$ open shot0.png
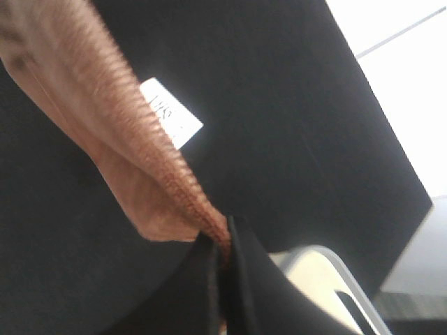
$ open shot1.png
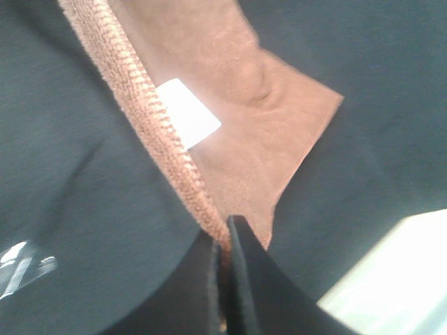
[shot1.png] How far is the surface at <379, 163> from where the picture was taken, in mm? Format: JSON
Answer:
{"answer_mm": 481}
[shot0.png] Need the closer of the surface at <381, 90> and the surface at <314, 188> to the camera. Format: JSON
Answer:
{"answer": "surface at <314, 188>"}
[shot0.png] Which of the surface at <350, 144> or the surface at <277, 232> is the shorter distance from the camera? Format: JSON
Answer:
{"answer": "surface at <277, 232>"}
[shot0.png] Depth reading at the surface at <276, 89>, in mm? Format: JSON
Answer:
{"answer_mm": 650}
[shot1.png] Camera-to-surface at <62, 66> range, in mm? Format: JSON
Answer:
{"answer_mm": 406}
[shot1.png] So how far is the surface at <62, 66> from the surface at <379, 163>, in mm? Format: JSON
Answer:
{"answer_mm": 421}
